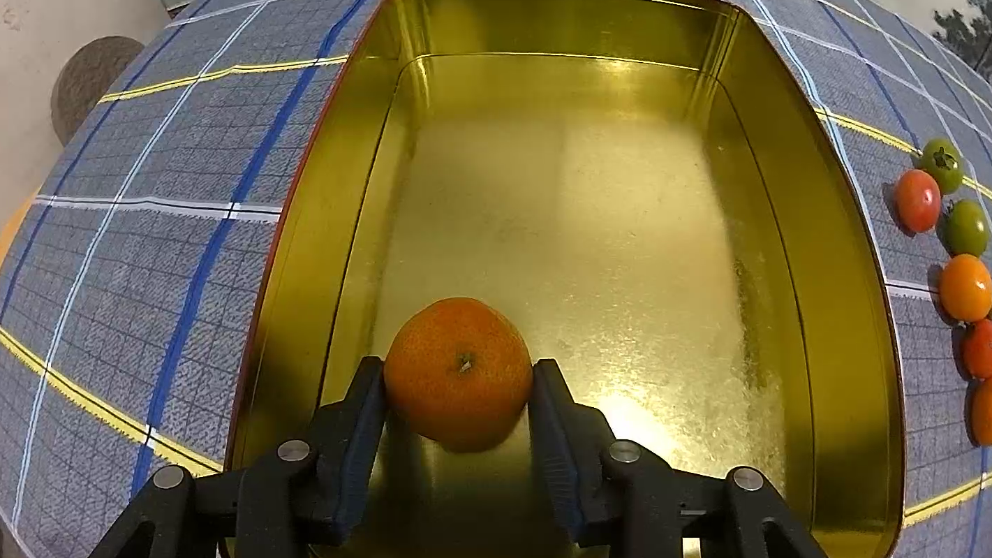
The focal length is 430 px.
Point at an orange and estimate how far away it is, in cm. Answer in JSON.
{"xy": [456, 365], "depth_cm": 9.9}
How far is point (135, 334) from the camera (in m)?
0.154
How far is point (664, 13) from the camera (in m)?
0.168
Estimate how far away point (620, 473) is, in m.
0.068
